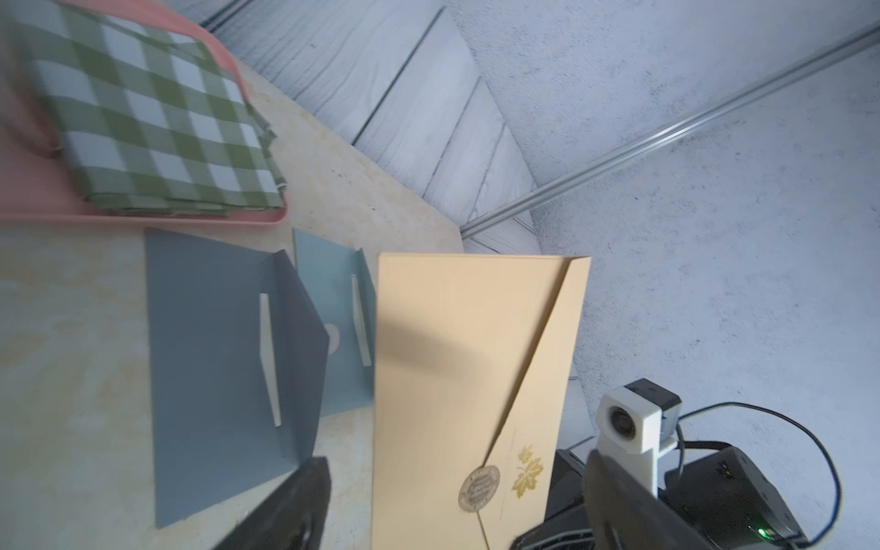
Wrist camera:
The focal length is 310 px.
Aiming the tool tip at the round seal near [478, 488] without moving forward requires 0.5 inches to the right and 2.5 inches down.
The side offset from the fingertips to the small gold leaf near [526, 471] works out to 1.6 inches to the right.
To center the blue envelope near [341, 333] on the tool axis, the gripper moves 5.7 inches to the left and 5.7 inches down.
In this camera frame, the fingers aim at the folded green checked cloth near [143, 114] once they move up.
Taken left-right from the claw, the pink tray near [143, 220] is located 9.6 inches to the left.
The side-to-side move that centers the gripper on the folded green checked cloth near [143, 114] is 10.4 inches to the left.
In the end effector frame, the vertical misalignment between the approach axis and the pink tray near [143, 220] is 1.0 inches up.
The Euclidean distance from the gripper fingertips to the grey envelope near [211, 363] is 10.8 inches.
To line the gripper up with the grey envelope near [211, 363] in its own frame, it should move 8.3 inches to the left and 3.4 inches down.
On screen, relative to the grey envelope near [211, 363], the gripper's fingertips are lower.
